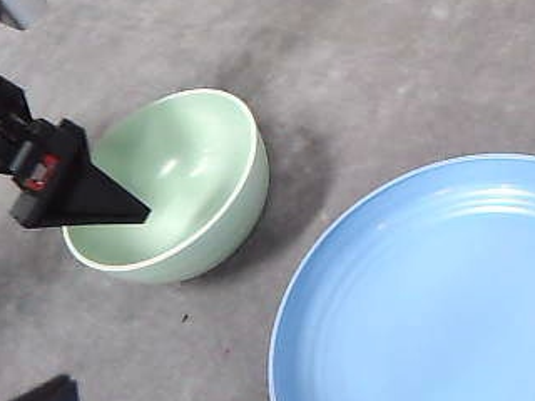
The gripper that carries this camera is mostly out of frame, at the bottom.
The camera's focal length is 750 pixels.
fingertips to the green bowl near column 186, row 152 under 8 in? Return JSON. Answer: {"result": false}
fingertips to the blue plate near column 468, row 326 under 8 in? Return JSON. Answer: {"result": false}
